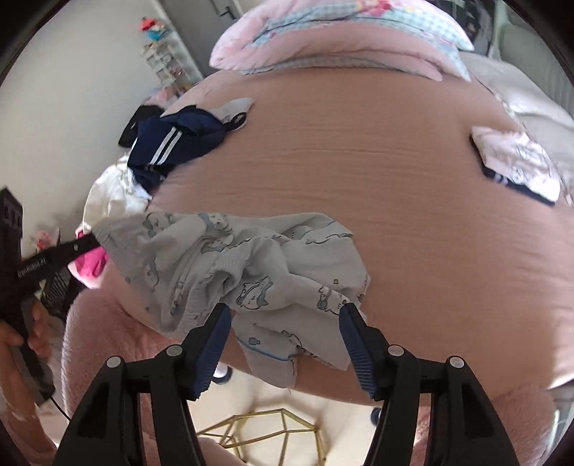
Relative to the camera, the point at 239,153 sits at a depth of 14.7 inches.
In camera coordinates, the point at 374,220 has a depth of 8.9 inches.
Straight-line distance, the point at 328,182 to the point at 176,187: 11.8 inches.
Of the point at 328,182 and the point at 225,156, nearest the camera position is the point at 328,182.
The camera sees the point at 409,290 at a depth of 7.1 inches.
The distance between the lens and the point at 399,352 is 2.7 inches.
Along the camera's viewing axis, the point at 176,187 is 15.3 inches out.
